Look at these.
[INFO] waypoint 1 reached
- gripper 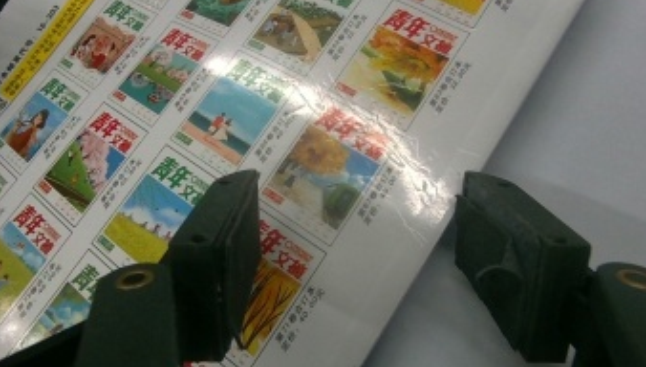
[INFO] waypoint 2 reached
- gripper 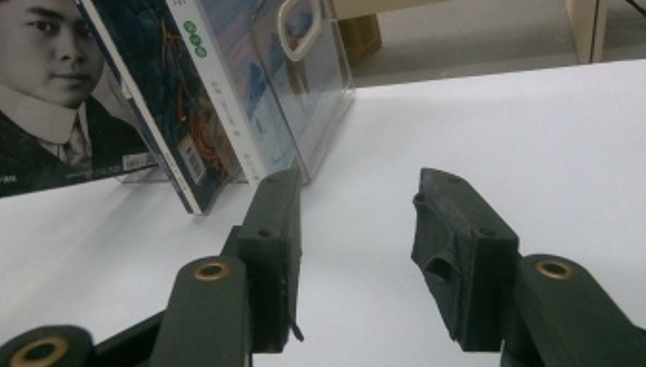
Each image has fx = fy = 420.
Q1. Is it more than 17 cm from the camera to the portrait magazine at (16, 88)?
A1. yes

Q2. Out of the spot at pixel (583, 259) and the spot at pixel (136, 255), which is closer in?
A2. the spot at pixel (583, 259)

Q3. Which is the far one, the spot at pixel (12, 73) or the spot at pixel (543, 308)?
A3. the spot at pixel (12, 73)

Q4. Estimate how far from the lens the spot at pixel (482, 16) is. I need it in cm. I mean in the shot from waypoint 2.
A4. around 204.1 cm

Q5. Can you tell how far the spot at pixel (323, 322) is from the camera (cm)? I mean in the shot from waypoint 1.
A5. around 8.8 cm

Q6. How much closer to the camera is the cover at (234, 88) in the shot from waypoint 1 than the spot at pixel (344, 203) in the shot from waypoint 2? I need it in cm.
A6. 20.6 cm

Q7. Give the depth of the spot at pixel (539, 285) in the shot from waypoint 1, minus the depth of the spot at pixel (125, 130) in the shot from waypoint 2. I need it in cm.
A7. -32.1 cm

